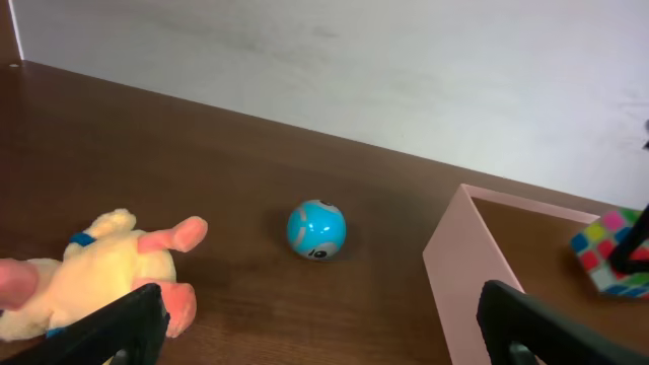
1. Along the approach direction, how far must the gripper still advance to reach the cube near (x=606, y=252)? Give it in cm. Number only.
16.4
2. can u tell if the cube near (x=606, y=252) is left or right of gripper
right
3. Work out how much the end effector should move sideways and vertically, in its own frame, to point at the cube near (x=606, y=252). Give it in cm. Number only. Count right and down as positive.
[25.2, 11.2]
